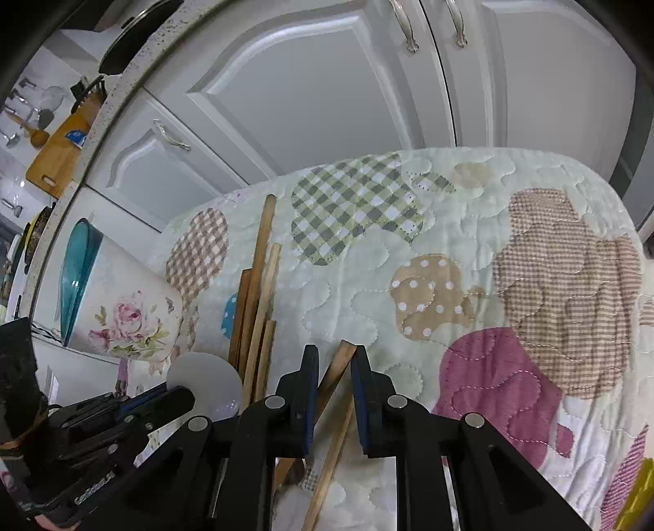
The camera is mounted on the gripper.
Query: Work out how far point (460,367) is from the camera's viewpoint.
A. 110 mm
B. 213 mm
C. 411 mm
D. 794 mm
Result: A.
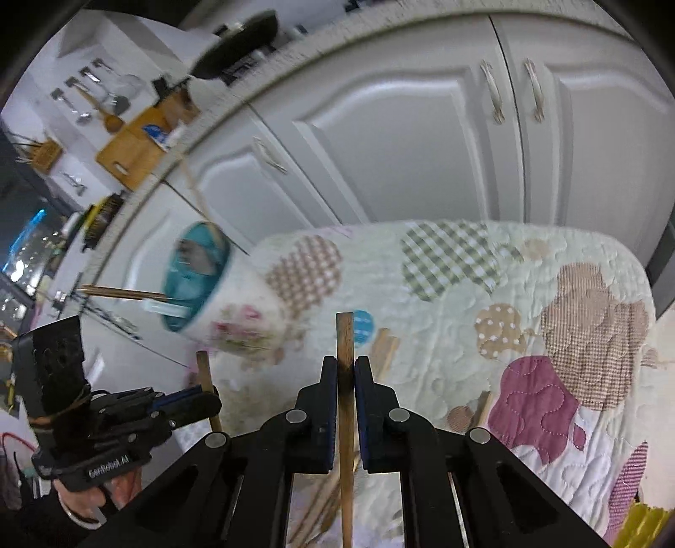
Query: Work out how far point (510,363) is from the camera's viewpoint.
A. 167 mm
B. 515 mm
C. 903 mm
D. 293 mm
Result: A.
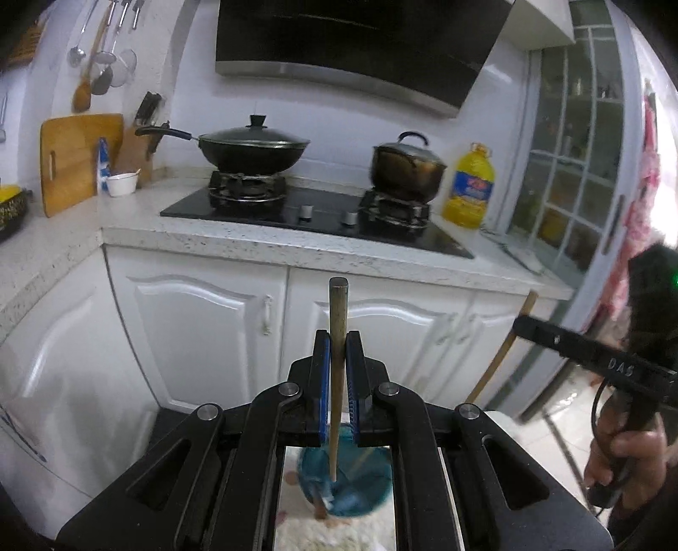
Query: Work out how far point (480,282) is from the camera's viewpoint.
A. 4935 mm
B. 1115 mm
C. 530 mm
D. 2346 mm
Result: C.
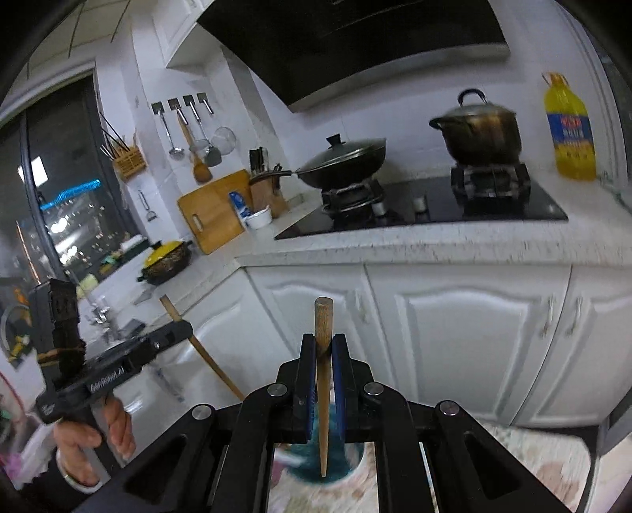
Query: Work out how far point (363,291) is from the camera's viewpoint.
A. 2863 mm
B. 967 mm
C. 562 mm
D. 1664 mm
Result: C.
